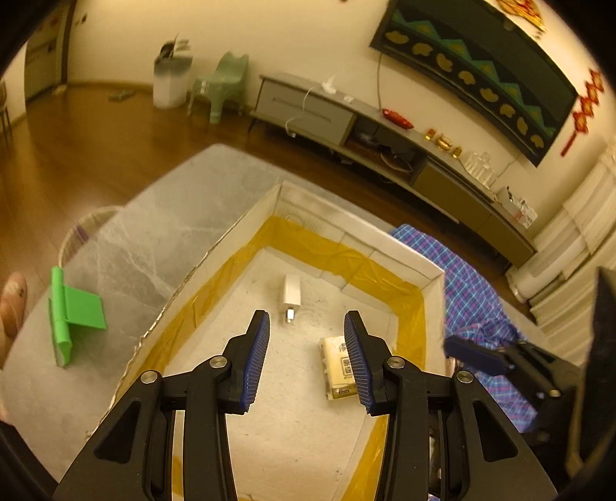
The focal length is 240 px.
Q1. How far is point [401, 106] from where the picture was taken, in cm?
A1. Approx. 126.7 centimetres

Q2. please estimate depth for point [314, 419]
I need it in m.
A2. Approx. 0.219 metres

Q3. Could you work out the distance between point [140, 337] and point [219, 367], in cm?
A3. Approx. 21.7 centimetres

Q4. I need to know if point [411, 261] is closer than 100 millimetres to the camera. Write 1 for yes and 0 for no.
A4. 0

